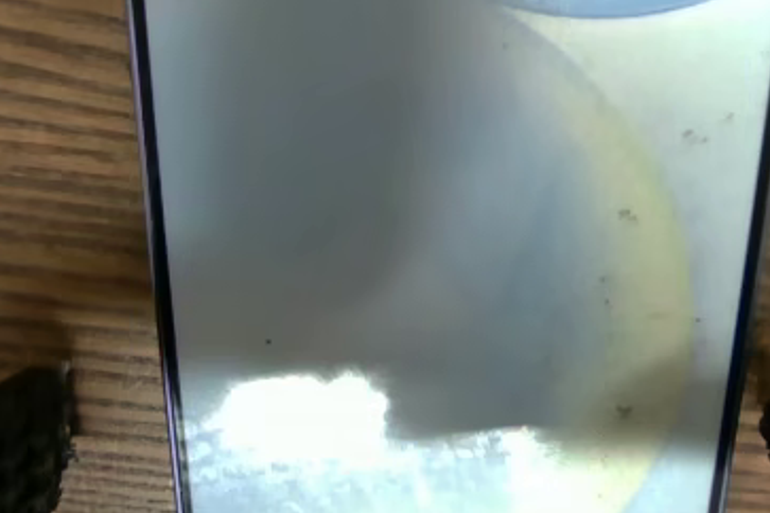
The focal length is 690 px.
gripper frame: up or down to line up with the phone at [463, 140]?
Shift up.
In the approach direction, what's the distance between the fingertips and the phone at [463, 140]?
That'd be 9 mm.
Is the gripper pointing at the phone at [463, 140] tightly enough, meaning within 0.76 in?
No
